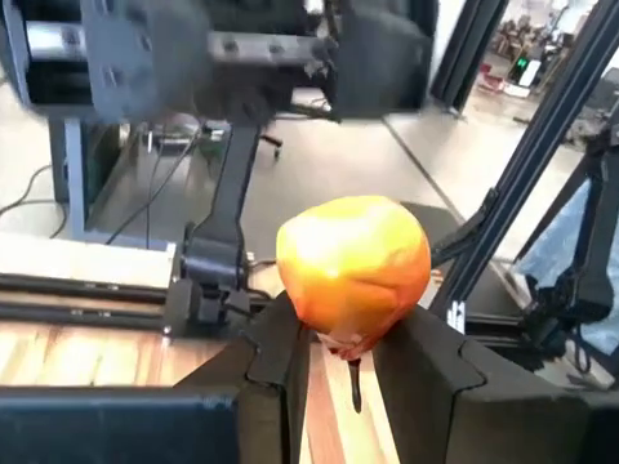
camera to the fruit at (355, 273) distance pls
Estimated at 2.9 inches.
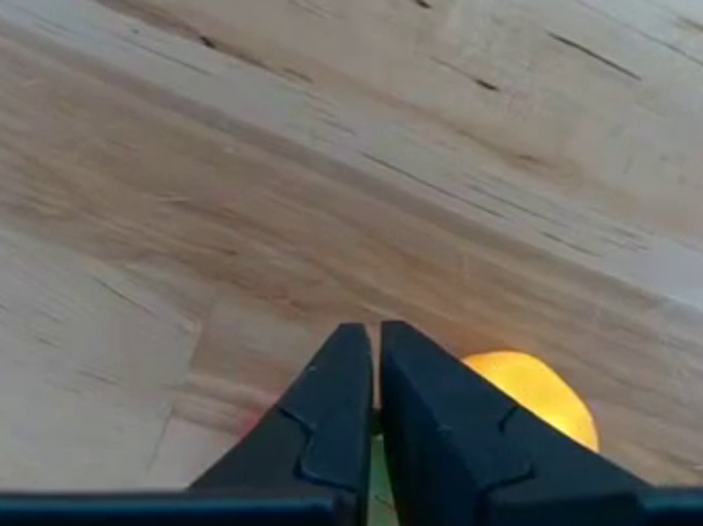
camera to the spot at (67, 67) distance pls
Estimated at 4.5 inches.
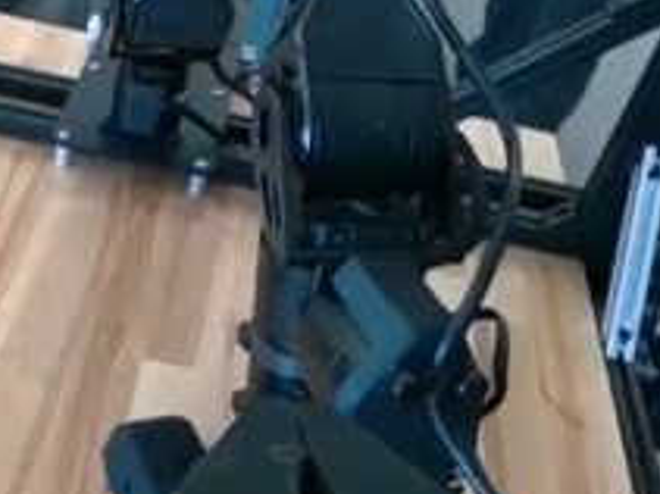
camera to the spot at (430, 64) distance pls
Estimated at 16.2 inches.
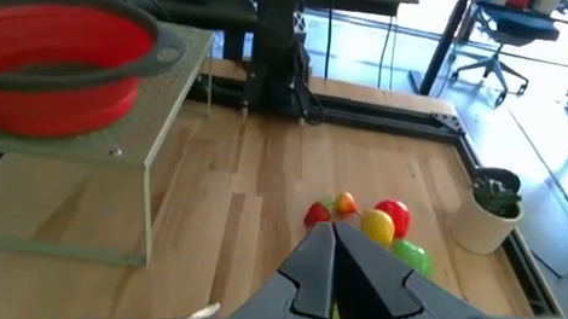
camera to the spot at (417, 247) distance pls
Estimated at 21.2 inches.
